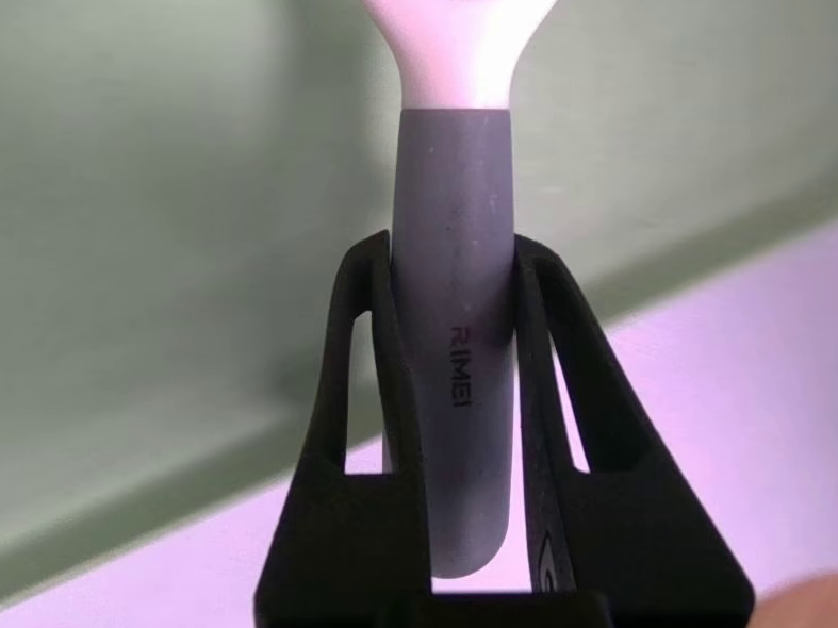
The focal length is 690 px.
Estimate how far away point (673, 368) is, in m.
0.19
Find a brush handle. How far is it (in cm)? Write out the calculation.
Position in the image: (454, 169)
Opposite edges: (453, 110), (453, 577)
Size in pixels = 577 - 110 = 467 px
Physical size ≈ 8.1 cm
Distance = focal length · physical size / size in pixels = 690 · 8.1 / 467 = 12.0 cm
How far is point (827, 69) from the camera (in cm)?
17.1
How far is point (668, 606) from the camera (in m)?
0.07
